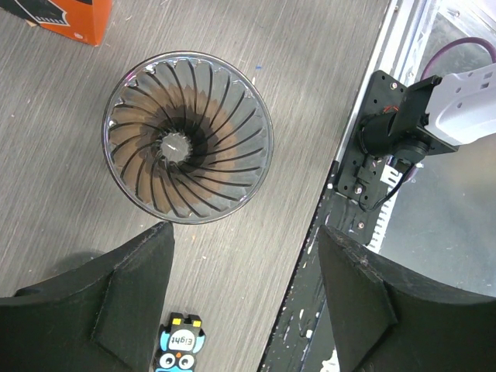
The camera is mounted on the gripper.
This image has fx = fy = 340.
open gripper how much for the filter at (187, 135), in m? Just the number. 0.108
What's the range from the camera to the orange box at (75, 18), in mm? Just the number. 313
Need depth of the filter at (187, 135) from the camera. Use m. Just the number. 0.278
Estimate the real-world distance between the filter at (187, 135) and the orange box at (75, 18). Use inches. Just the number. 6.5
